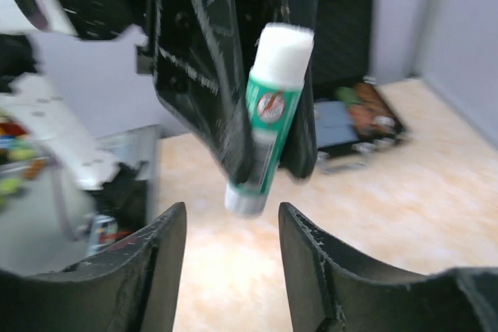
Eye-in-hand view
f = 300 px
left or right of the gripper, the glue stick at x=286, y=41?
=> That's right.
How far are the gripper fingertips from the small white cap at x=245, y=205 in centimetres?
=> 2.1 cm in a straight line.
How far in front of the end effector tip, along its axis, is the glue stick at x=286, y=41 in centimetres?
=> 1.0 cm ahead.
